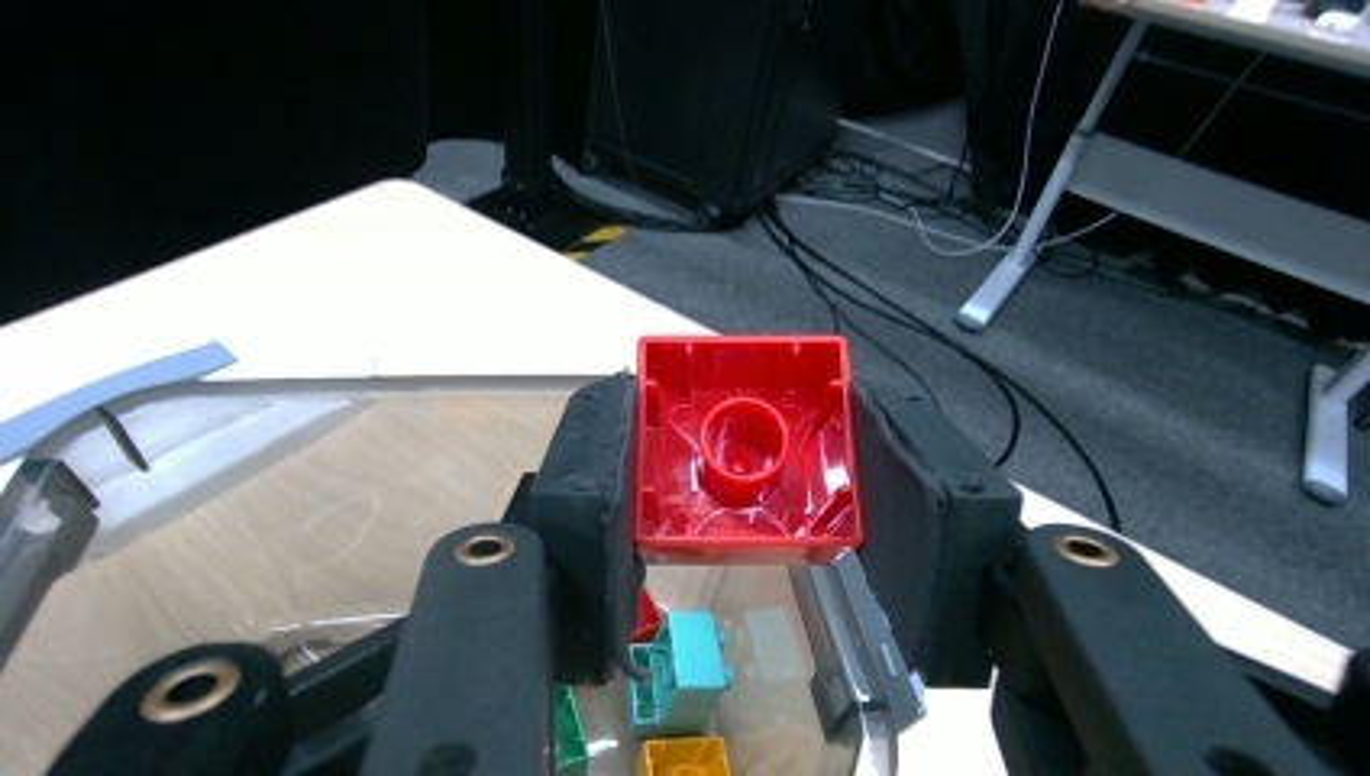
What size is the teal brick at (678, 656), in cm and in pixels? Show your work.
Physical size ~ 4.7 cm
Edge pixels: (678, 612), (678, 732)
Size in pixels = 732 - 612 = 120 px
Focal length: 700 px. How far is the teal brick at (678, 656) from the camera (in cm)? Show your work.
Depth = focal length * physical size / size in pixels = 700 * 4.7 / 120 = 27.4 cm
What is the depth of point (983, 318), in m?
1.662
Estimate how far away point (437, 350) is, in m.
0.450
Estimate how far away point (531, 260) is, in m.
0.540
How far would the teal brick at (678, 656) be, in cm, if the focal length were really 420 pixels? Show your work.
Depth = focal length * physical size / size in pixels = 420 * 4.7 / 120 = 16.4 cm
